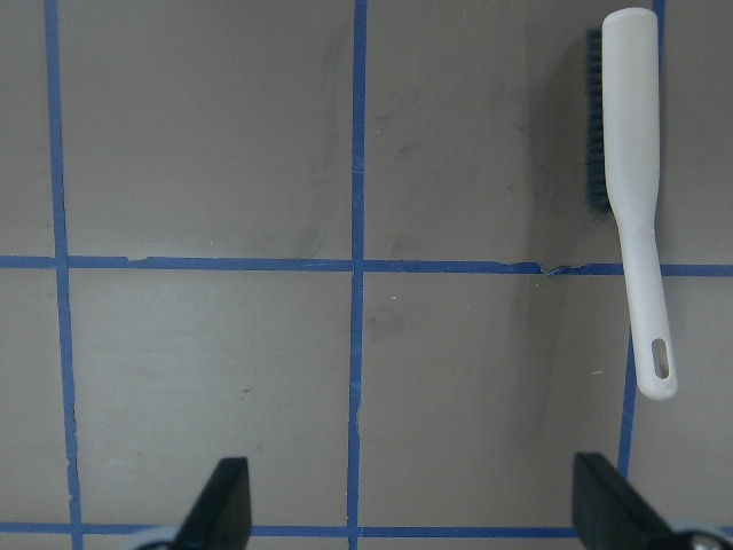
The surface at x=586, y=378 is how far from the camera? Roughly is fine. 0.46 metres
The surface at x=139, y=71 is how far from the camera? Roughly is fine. 0.42 metres
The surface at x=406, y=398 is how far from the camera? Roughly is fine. 0.46 metres
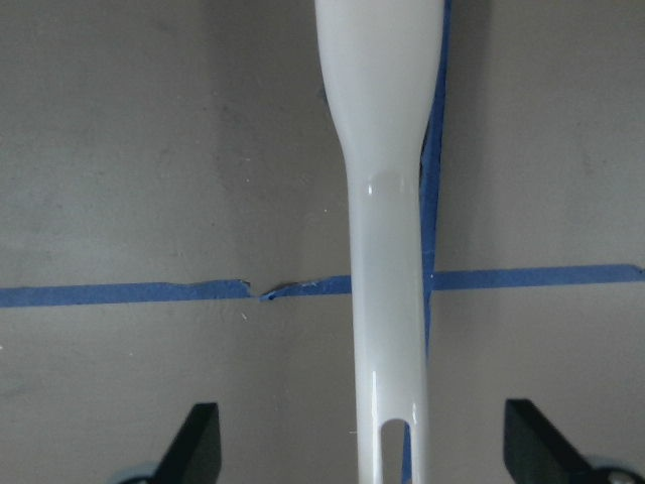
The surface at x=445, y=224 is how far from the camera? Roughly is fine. 0.22 metres
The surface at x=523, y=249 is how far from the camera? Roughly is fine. 0.22 metres
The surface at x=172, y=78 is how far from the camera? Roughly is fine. 0.19 metres
